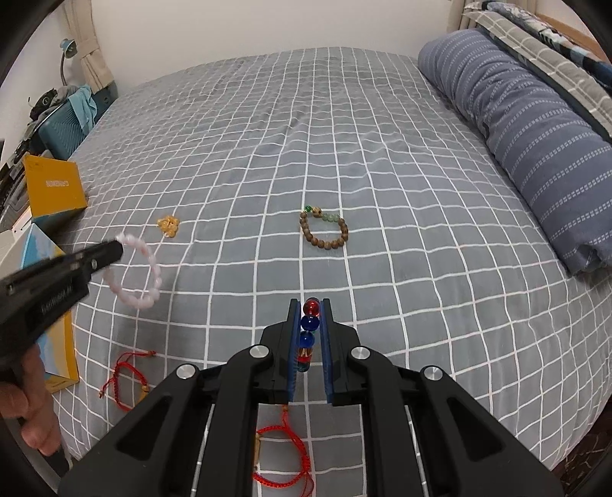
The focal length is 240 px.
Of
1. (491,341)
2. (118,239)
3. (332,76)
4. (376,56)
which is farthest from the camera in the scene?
(376,56)

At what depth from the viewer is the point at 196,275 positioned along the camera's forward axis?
25.0 cm

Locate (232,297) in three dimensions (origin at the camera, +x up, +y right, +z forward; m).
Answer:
(-0.051, -0.084, 0.236)

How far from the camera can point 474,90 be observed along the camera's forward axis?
0.38 metres

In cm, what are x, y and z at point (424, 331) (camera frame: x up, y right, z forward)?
(-8.3, 11.4, 20.9)

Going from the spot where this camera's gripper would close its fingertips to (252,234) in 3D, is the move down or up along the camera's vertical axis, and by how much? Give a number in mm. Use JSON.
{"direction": "up", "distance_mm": 55}

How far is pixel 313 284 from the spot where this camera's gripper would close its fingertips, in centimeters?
11.4

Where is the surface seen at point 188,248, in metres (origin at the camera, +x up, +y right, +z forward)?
(0.001, -0.159, 0.274)

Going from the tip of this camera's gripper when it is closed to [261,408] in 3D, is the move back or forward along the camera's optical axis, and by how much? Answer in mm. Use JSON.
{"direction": "forward", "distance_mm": 47}

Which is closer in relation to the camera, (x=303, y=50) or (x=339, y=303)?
(x=339, y=303)

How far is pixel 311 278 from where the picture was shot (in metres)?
0.25

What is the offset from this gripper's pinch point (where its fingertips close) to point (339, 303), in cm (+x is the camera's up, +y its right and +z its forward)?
(-1.8, 2.7, 10.2)

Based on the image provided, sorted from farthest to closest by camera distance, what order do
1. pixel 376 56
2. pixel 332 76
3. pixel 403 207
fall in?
1. pixel 376 56
2. pixel 332 76
3. pixel 403 207

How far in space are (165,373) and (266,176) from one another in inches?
12.03

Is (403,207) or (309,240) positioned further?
(403,207)

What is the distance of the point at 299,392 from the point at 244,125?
1.706ft

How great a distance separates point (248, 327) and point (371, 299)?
0.13m

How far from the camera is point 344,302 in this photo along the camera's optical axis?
231 millimetres

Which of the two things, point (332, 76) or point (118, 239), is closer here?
point (118, 239)

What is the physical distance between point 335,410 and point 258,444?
0.08m

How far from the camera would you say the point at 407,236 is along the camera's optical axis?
274 millimetres

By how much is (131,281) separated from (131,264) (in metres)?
0.03

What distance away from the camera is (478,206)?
0.30 meters

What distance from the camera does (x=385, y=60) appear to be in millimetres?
661

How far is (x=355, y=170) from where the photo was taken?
1.172 ft

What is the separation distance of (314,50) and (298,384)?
1.04 metres

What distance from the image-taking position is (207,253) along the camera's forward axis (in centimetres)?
26.9
